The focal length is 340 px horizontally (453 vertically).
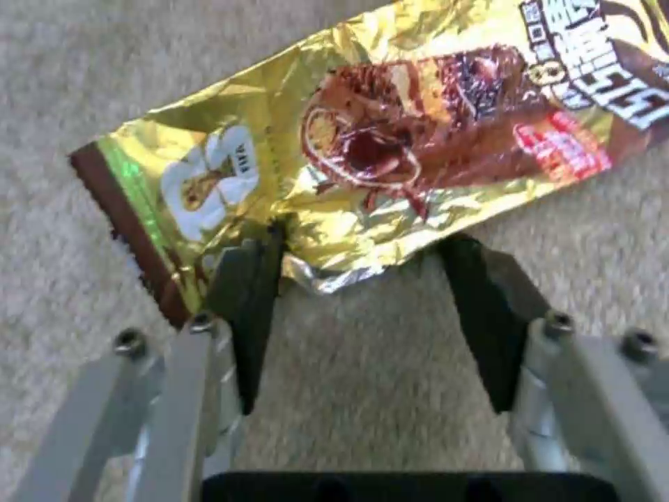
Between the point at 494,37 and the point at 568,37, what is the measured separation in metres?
0.032

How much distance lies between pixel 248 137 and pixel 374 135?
0.045m

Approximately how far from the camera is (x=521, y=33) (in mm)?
134

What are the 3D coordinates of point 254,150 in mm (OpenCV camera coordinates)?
(-29, -28, 122)

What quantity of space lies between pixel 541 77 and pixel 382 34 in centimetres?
6.5

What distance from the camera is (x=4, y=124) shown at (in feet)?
0.457

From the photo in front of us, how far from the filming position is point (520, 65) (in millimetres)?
131

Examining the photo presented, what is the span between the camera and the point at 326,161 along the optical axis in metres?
0.123

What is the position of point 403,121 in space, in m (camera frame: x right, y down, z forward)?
(0.024, -0.035, 0.120)

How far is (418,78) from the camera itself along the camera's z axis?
0.402 ft

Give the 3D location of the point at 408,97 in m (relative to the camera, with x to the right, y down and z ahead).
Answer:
(0.026, -0.042, 0.121)

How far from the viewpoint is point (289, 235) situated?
123 millimetres

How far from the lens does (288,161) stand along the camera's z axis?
12.3cm

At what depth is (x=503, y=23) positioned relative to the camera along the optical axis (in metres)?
0.134

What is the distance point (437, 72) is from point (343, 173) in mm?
45

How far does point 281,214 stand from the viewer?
125mm
